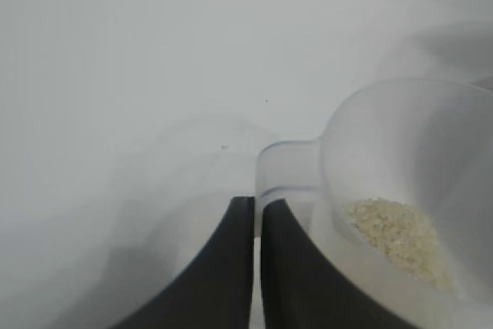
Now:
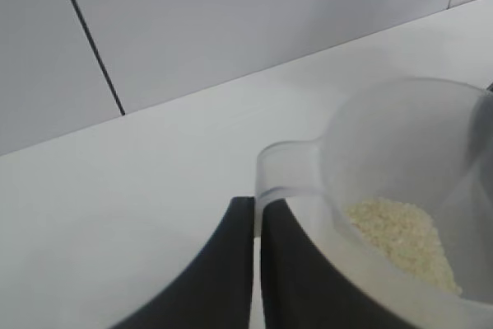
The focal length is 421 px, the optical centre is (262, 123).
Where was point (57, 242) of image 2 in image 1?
[80, 39]
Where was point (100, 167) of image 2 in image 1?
out of view
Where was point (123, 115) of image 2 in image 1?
out of view
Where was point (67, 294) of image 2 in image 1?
[80, 90]
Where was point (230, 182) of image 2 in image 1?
[290, 35]
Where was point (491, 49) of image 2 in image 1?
out of view
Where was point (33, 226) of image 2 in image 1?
[57, 18]
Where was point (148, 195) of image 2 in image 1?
[193, 24]
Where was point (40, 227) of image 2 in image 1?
[65, 22]
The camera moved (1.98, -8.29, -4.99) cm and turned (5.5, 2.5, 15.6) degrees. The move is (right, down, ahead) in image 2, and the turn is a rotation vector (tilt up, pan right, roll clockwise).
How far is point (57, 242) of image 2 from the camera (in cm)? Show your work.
Match in image 1: (80, 39)
Lens distortion: small
Without the rotation = (80, 39) rotated by (-5.5, -2.5, -15.6) degrees = (49, 133)
Parallax in y = 133 - 242 = -109 px
Pixels from centre = 133 - 123 = 10 px
Depth = (focal length * move down - pixels from centre * move ahead) / parallax = (421 * (-8.29) - 10 * (-4.99)) / (-109) = (-3490.09 - (-49.9)) / (-109) = -3440.19 / (-109) = 31.6 cm
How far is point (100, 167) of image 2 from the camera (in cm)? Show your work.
Match in image 1: out of view, so can't triangulate
Estimated depth ~ 37.0 cm
